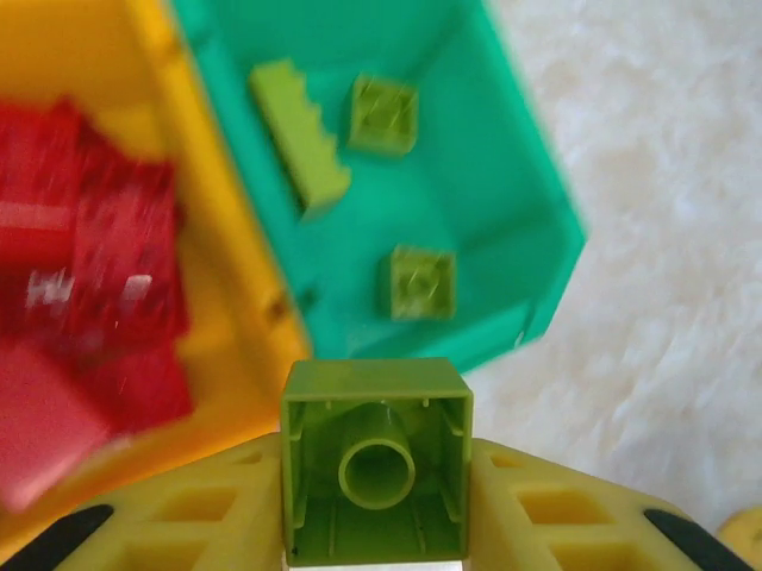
Operator: Cropping slivers off the image's lower edge, which object is lost sooner, the long lime brick at pixel x=300, y=132 or the held lime brick at pixel x=375, y=457?
Robot: the held lime brick
Operator: Relative to the long lime brick at pixel x=300, y=132, does the held lime brick at pixel x=375, y=457 belong to the background or the foreground of the shot?
Robot: the foreground
Operator: Compared with the left side of the image, does the right side show less or more of the orange bin at pixel x=228, y=238?
Robot: less
Operator: Suppose the lens is sharp at the distance of the held lime brick at pixel x=375, y=457. Is the long lime brick at pixel x=300, y=132 blurry from being behind the focus or in front of the focus?
Robot: behind the focus
Operator: From the point of view of a person staring straight into this camera, is the orange bin at pixel x=228, y=238 toward their right or left?
Robot: right
